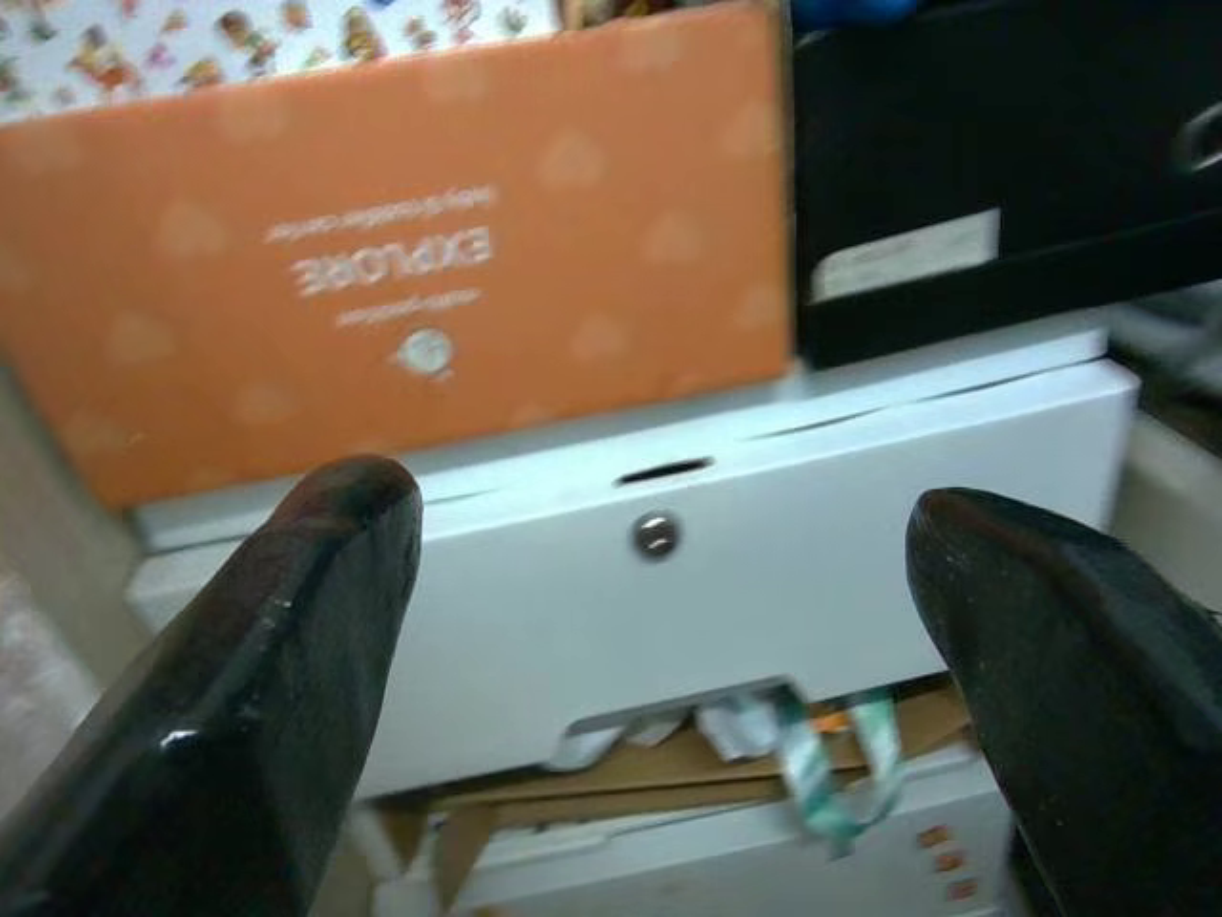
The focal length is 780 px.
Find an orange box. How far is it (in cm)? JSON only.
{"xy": [270, 277], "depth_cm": 27.1}
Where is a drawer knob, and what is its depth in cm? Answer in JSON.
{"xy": [655, 533], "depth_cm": 33.9}
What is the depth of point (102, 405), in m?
0.288
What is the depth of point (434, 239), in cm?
27.1
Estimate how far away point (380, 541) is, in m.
0.084
